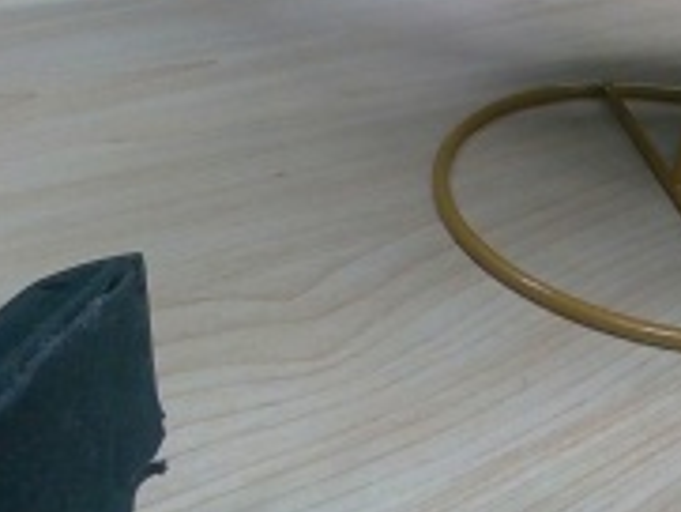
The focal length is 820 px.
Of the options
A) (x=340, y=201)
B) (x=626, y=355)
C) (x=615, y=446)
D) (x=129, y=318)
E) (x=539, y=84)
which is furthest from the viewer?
(x=539, y=84)

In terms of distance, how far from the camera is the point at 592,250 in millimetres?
240

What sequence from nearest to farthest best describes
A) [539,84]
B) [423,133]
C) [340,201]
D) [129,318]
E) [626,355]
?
[129,318] → [626,355] → [340,201] → [423,133] → [539,84]

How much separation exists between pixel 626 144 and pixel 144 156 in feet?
0.568

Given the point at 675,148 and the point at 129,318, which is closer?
the point at 129,318

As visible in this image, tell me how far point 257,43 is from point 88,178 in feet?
0.421

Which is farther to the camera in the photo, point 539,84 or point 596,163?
point 539,84

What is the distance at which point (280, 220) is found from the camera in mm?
257

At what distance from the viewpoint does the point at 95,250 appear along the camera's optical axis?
0.245m

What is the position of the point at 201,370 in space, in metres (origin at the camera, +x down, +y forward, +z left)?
(0.028, 0.203, 0.033)

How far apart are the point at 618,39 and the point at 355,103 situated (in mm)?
144

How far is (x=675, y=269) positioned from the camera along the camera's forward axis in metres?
0.233

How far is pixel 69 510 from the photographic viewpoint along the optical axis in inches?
3.15

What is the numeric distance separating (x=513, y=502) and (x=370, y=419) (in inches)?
1.50

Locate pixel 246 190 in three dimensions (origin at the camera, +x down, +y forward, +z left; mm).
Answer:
(-21, 271, 30)

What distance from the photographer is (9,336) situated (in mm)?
79

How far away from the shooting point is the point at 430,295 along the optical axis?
0.739 ft

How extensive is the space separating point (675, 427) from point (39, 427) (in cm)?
15.2

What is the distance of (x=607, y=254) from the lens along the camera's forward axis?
239 millimetres

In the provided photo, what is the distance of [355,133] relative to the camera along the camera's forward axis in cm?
30.3

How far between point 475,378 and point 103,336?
0.419 feet

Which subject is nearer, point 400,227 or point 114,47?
point 400,227

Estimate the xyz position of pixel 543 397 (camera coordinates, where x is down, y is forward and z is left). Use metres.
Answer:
(0.034, 0.192, -0.049)
